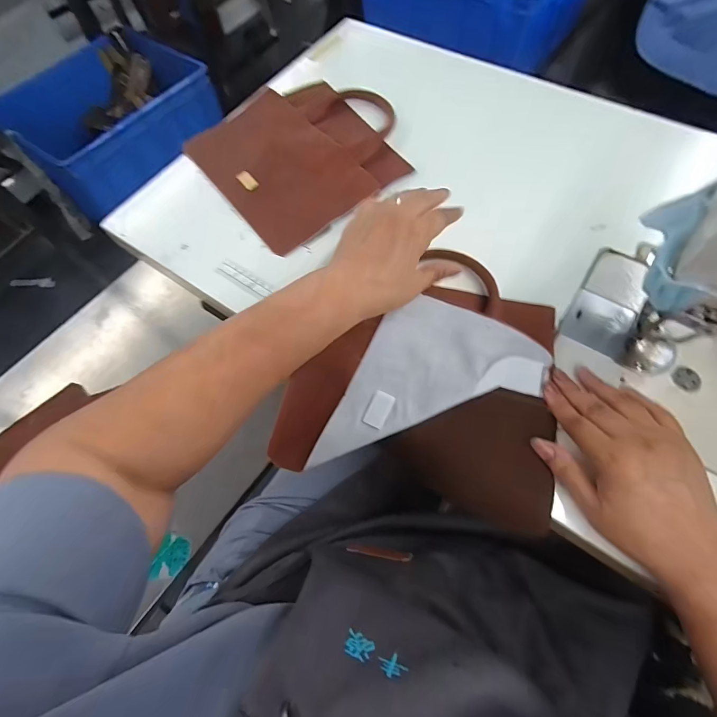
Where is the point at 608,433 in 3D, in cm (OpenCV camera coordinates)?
(19.4, 5.8, 28.1)

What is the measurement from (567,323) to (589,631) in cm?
33.8

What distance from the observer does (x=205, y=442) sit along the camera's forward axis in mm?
267

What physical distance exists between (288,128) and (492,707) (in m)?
0.60

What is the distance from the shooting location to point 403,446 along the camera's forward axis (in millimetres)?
398

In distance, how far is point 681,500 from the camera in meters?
0.25

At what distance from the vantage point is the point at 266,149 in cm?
46.6

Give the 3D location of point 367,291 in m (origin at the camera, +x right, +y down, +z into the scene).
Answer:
(0.007, -0.053, 0.285)

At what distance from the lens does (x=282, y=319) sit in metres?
0.27

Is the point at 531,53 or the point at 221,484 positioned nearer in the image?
the point at 221,484

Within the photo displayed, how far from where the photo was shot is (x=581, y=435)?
0.29 m

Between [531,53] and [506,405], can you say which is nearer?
[506,405]

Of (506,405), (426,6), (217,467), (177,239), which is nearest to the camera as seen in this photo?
(506,405)

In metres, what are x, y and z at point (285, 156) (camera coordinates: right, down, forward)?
(-0.092, -0.255, 0.459)

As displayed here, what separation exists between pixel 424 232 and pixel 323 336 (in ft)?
0.41

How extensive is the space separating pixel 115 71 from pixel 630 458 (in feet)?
6.18

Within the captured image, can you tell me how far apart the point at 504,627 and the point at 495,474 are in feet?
0.62

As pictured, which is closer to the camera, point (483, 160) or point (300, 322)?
point (300, 322)

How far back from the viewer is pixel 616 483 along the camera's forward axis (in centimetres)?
26.3

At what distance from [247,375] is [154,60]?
1.73 m

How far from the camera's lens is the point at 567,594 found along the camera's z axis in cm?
41.5

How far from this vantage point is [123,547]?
0.704ft

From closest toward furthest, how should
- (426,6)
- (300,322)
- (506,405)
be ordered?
(300,322) < (506,405) < (426,6)
